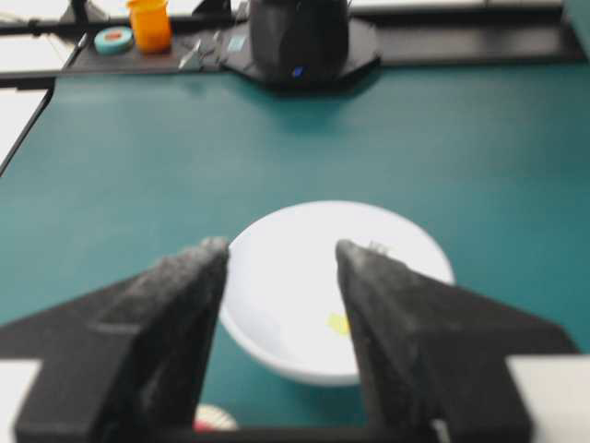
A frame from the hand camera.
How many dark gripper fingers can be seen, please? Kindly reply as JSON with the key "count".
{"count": 2}
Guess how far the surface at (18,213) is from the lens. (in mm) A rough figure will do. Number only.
541
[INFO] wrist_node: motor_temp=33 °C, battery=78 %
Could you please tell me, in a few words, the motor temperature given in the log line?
33 °C
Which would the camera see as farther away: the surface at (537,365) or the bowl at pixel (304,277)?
bowl at pixel (304,277)
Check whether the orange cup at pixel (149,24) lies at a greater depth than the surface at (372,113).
yes
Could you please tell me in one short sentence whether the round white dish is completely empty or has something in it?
The dish has a small yellow item in it.
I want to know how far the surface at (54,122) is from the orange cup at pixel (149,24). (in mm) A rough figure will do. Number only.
208
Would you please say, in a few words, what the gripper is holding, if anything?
Nothing at all
